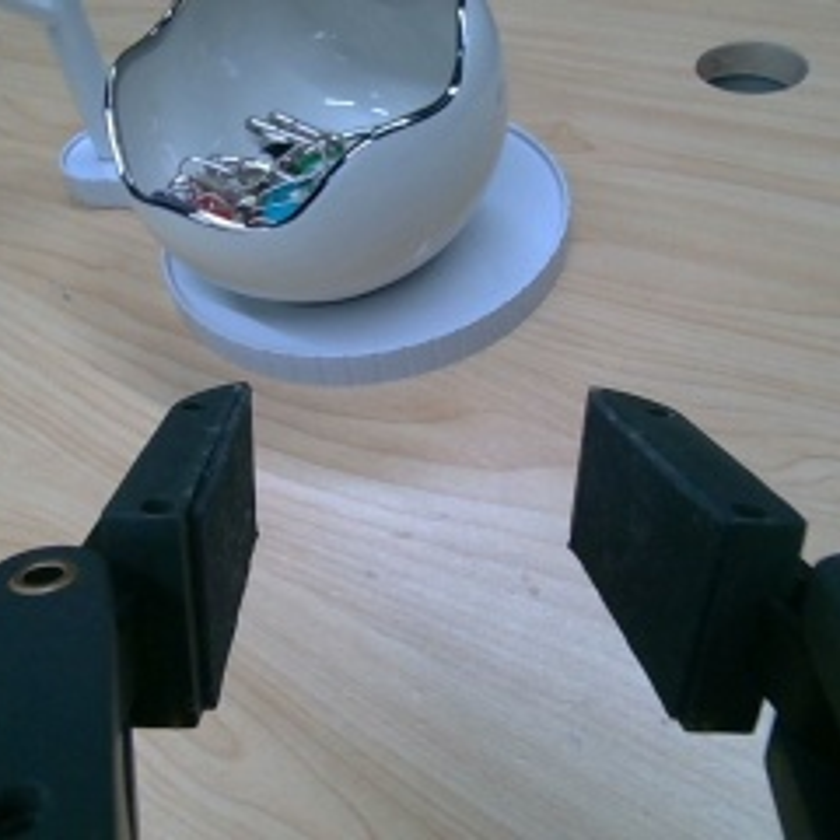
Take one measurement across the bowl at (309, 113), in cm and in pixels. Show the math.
True size ≈ 12.8 cm
Opposite edges: (113, 152), (498, 152)
Size in pixels = 498 - 113 = 385 px
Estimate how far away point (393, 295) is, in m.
0.28
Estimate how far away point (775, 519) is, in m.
0.07
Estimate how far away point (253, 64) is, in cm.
29.9
